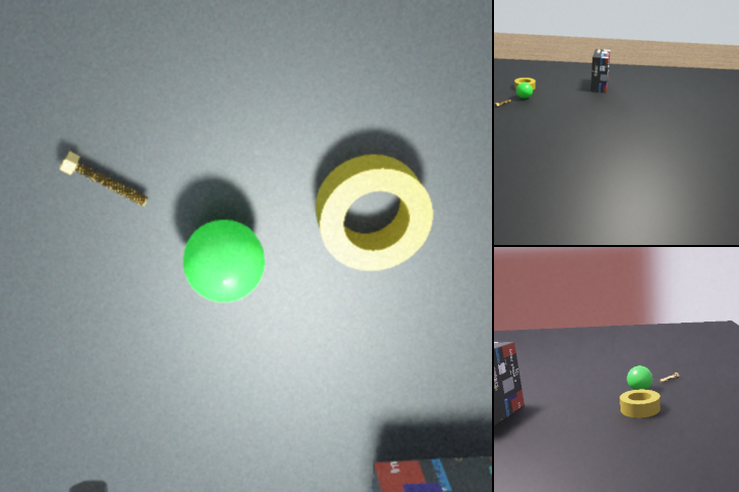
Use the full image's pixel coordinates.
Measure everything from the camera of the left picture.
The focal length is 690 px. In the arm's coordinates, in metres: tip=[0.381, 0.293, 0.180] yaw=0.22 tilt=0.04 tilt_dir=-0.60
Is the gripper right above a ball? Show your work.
Ball: pixel (223, 261)
Where the gripper would land: (249, 97)
Offset right in the image ~ -0.016 m
Offset up in the image ~ -0.065 m
Image right, in the arm's axes = (cos(yaw), sin(yaw)) = (cos(0.22), sin(0.22)) = (0.976, 0.218)
Image up, in the arm's axes = (-sin(yaw), cos(yaw)) = (-0.218, 0.976)
Move = offset right * image right + offset up * image up = -0.016 * (0.976, 0.218) + (-0.065) * (-0.218, 0.976) = (-0.001, -0.067) m
Target = tip + move = (0.381, 0.293) + (-0.001, -0.067) = (0.380, 0.226) m
Distance to move = sqrt((-0.001)**2 + (-0.067)**2) = 0.067 m
Lined up (within 0.02 m)? 0.067 >= 0.02, so no
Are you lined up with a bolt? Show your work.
Bolt: pixel (98, 178)
Where the gripper would land: (249, 97)
Offset right in the image ~ -0.072 m
Offset up in the image ~ -0.034 m
Image right, in the arm's axes = (cos(yaw), sin(yaw)) = (cos(0.22), sin(0.22)) = (0.976, 0.218)
Image up, in the arm's axes = (-sin(yaw), cos(yaw)) = (-0.218, 0.976)
Move = offset right * image right + offset up * image up = -0.072 * (0.976, 0.218) + (-0.034) * (-0.218, 0.976) = (-0.063, -0.049) m
Target = tip + move = (0.381, 0.293) + (-0.063, -0.049) = (0.318, 0.244) m
Distance to move = sqrt((-0.063)**2 + (-0.049)**2) = 0.080 m
Lined up (within 0.02 m)? 0.080 >= 0.02, so no
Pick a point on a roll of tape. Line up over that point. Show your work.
Roll of tape: pixel (382, 241)
Where the gripper would land: (249, 97)
Offset right in the image ~ 0.064 m
Offset up in the image ~ -0.073 m
Image right, in the arm's axes = (cos(yaw), sin(yaw)) = (cos(0.22), sin(0.22)) = (0.976, 0.218)
Image up, in the arm's axes = (-sin(yaw), cos(yaw)) = (-0.218, 0.976)
Move = offset right * image right + offset up * image up = 0.064 * (0.976, 0.218) + (-0.073) * (-0.218, 0.976) = (0.078, -0.057) m
Target = tip + move = (0.381, 0.293) + (0.078, -0.057) = (0.459, 0.236) m
Distance to move = sqrt(0.078**2 + (-0.057)**2) = 0.097 m
Lined up before the move (within 0.02 m)? 0.097 >= 0.02, so no
